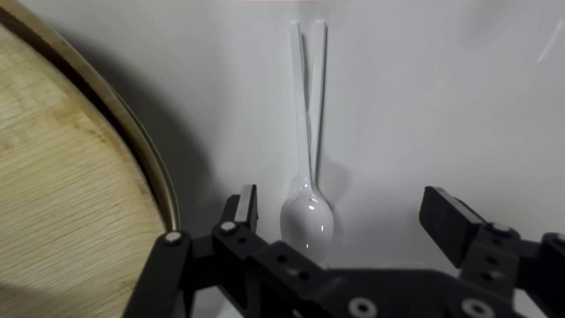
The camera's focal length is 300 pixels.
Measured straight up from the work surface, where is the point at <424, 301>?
14.0 cm
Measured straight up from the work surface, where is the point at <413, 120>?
0.0 cm
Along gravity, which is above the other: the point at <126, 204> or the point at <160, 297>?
the point at <160, 297>
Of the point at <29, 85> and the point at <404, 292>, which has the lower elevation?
the point at <29, 85>
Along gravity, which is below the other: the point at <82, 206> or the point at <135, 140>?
the point at <82, 206>
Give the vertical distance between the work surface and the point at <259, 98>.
0.0 cm
